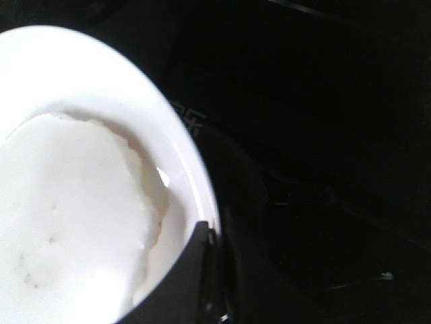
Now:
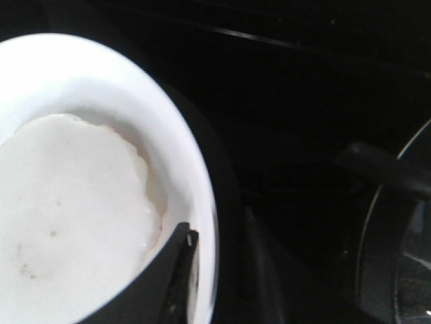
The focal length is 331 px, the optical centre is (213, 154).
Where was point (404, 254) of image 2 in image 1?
out of view
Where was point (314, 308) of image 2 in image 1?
on the gripper
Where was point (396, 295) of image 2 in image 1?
out of view
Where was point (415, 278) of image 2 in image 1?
out of view
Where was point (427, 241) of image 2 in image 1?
out of view
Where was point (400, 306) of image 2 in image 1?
out of view
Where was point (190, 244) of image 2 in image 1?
on the gripper
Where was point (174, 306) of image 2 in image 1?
on the gripper
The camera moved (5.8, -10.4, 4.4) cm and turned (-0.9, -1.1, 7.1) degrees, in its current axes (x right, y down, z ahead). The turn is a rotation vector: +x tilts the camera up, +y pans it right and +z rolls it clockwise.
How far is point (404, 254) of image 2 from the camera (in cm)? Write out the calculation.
Same point in image 1: out of view, so can't triangulate
Estimated depth ~ 11.7 cm
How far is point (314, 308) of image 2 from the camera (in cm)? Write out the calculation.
Same point in image 1: it moves with the camera, so can't triangulate
Estimated depth ~ 6.5 cm
